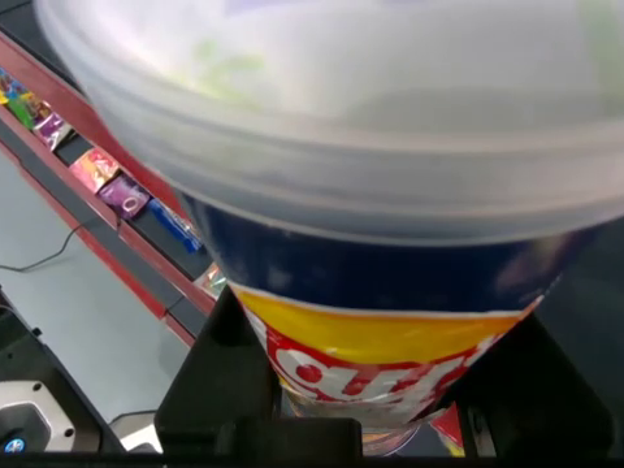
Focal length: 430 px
camera-nearest of the spot at (60, 304) and the spot at (622, 242) = spot at (622, 242)
camera-to-spot at (20, 130) distance (metres) = 1.04
measured distance the spot at (11, 173) to the spot at (60, 304) (metres) = 0.59
lens-to-spot at (122, 313) distance (metres) = 1.29
the spot at (78, 302) → the spot at (122, 313) length (metres) = 0.16
distance the spot at (622, 242) to the spot at (612, 308) (metres) = 0.06
range to the spot at (78, 302) (metres) = 1.32
farther target (the spot at (11, 173), the spot at (612, 308)) = spot at (11, 173)
